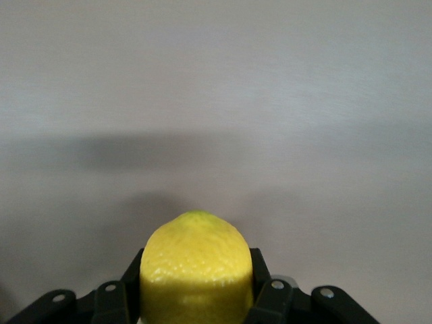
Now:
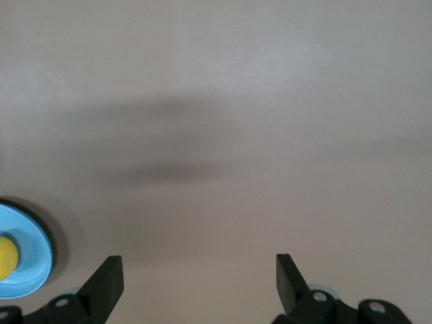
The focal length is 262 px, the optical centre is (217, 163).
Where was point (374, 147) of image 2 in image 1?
out of view
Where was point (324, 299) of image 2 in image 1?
on the gripper
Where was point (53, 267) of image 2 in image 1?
out of view
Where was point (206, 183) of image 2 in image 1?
[319, 244]
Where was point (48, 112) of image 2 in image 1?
[27, 88]
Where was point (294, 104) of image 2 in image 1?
out of view
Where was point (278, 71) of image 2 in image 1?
out of view
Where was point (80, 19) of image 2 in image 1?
out of view
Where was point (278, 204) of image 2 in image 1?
out of view
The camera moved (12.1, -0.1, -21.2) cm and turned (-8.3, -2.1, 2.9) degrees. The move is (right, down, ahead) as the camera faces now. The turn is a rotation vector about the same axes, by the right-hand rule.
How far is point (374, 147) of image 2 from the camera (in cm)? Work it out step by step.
In image 1: out of view, so can't triangulate
Depth ≈ 42.5 cm
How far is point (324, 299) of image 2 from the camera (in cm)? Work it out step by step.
In image 1: it moves with the camera, so can't triangulate
Depth ≈ 10.2 cm
